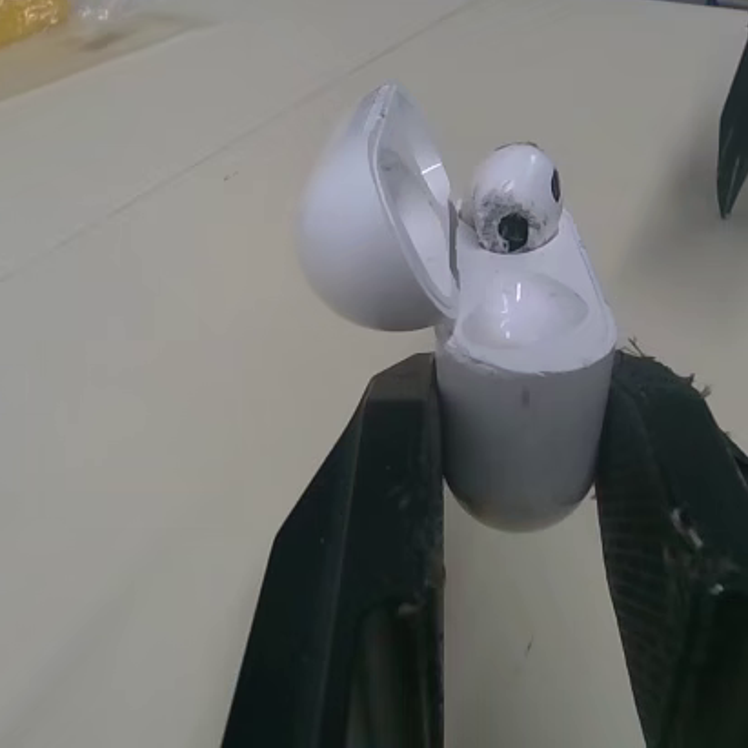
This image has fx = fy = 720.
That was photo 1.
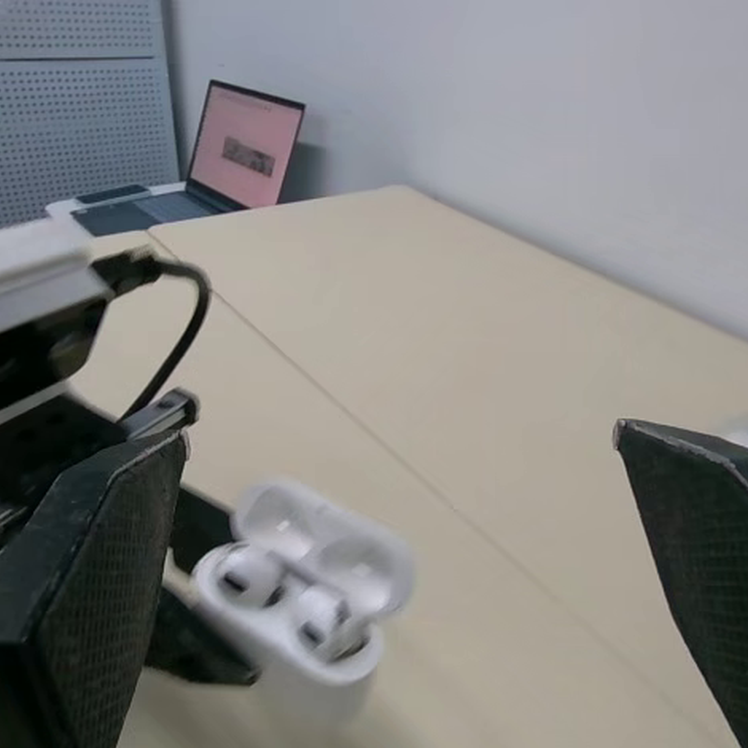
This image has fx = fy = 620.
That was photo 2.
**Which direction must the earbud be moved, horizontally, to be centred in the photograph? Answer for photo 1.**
Left

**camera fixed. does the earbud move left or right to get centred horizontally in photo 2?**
Right

